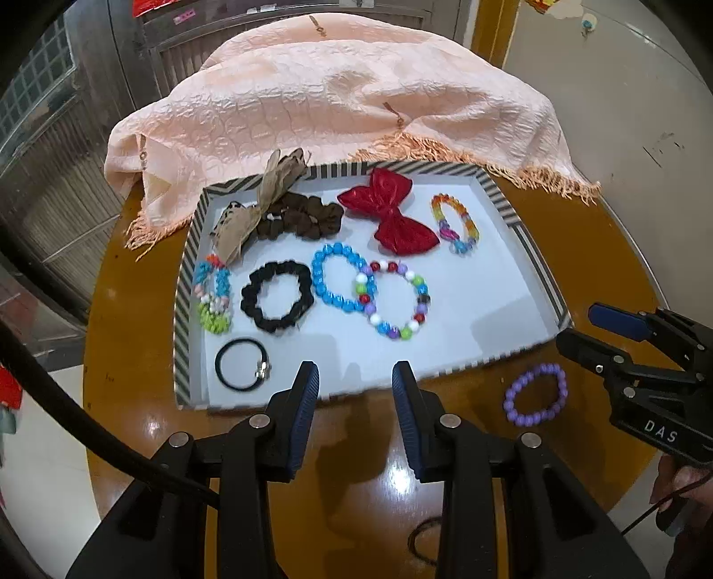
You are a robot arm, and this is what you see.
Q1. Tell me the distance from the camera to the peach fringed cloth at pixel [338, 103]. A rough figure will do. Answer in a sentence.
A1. In camera coordinates, the peach fringed cloth at pixel [338, 103] has a depth of 281 millimetres.

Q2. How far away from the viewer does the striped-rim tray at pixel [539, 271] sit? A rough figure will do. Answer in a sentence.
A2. The photo places the striped-rim tray at pixel [539, 271] at a depth of 229 millimetres.

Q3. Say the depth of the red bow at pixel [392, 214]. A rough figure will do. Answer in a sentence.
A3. The depth of the red bow at pixel [392, 214] is 254 millimetres.

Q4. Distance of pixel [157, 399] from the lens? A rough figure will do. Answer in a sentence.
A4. Seen from the camera, pixel [157, 399] lies at a depth of 180 millimetres.

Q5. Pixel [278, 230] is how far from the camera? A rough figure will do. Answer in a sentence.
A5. From the viewpoint of this photo, pixel [278, 230] is 250 millimetres away.

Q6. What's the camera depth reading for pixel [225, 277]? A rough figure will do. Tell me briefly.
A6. Pixel [225, 277] is at a depth of 228 millimetres.

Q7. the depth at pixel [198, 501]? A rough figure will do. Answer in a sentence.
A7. From the viewpoint of this photo, pixel [198, 501] is 49 millimetres away.

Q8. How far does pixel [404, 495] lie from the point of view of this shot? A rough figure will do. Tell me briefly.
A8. Pixel [404, 495] is at a depth of 160 millimetres.

